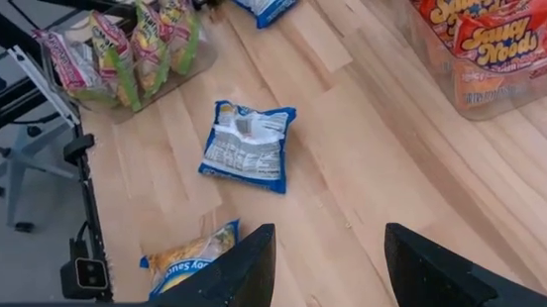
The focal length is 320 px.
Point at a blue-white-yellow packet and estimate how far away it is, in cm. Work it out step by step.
Pixel: (243, 158)
Edges: (242, 181), (252, 109)
Apparent size = √((252 - 242)² + (181 - 109)²) = 73 px
Physical size ≈ 10.5 cm
Distance from the camera = focal length · physical size / apparent size = 320 · 10.5 / 73 = 46.0 cm
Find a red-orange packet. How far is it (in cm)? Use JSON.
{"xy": [505, 39], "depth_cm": 35.9}
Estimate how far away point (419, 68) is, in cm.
46.2
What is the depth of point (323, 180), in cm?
43.2
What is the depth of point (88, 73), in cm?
50.3
